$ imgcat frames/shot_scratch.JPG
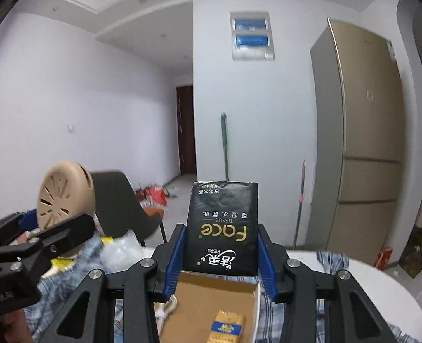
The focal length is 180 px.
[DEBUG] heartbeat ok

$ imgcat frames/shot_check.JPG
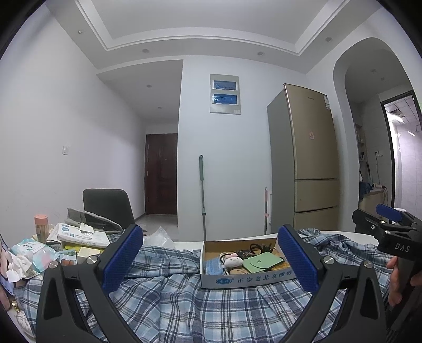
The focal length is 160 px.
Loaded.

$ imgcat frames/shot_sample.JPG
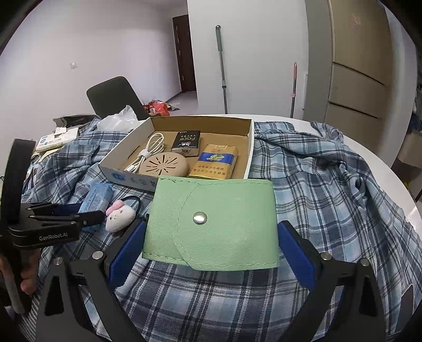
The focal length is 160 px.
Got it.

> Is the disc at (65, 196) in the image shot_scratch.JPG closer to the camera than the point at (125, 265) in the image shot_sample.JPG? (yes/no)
No.
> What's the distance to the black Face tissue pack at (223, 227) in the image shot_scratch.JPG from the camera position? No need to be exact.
0.10 m.
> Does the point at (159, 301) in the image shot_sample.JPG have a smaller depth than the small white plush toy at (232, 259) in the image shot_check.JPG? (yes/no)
Yes.
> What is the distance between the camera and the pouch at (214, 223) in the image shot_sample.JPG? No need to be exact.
0.11 m.
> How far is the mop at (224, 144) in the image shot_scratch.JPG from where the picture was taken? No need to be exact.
1.32 m.
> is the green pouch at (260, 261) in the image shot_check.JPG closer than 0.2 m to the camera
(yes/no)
No.
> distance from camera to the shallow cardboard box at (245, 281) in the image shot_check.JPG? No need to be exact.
0.28 m.
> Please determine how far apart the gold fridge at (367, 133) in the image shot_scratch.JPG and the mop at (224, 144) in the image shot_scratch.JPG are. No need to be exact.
0.98 m.
